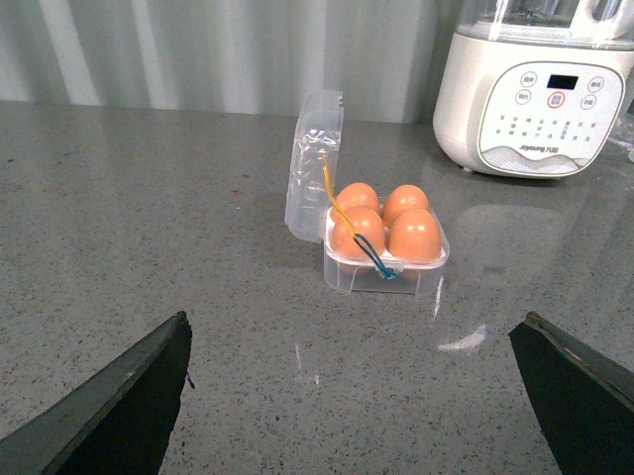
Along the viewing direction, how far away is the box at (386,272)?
Looks like 29.5 centimetres.
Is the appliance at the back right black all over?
No, its body is mostly white or cream.
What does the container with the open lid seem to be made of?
It seems to be made of clear plastic.
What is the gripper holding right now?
The gripper isn't holding anything; its jaws are open and empty.
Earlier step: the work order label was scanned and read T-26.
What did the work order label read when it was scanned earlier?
The work order label read T-26.
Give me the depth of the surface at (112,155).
That's 54.4 centimetres.
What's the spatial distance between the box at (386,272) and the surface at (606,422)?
The distance is about 22.3 centimetres.
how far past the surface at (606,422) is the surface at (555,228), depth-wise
Estimated 35.2 centimetres.
